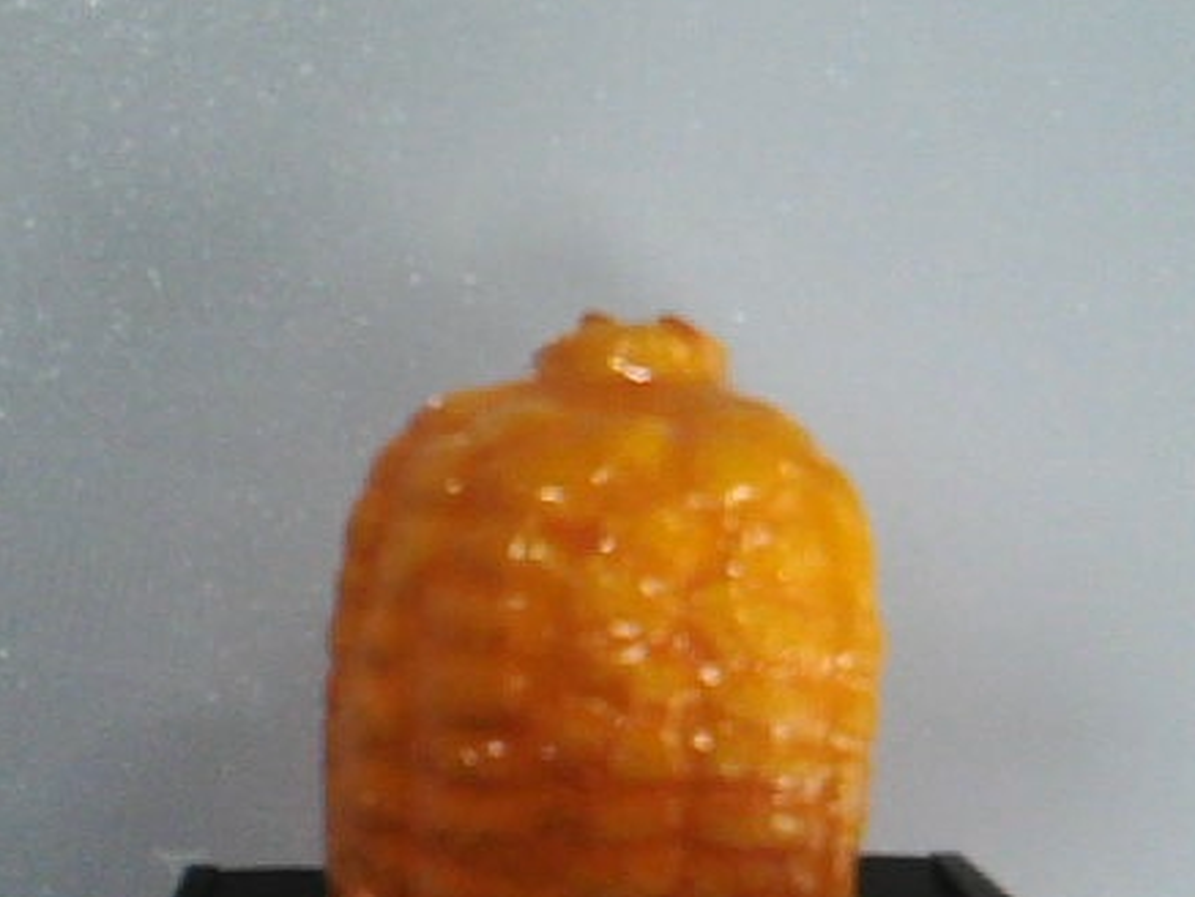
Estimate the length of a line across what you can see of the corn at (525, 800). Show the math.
Physical size ≈ 3.7 cm
Endpoints: (328, 796), (866, 808)
Apparent size = sqrt((866 - 328)^2 + (808 - 796)^2) = 538 px
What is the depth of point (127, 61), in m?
0.131
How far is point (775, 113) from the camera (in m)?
0.138
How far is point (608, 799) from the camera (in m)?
0.084
